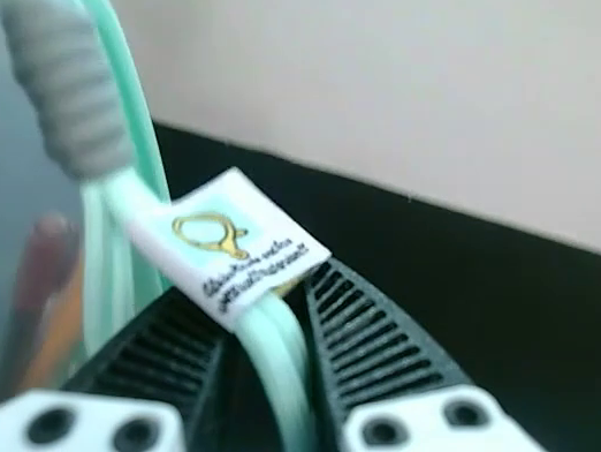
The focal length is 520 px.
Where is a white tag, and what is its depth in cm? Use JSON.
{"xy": [233, 247], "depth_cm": 10.8}
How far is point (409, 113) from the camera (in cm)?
37.0
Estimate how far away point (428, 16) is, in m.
0.337
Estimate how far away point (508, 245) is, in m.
0.372
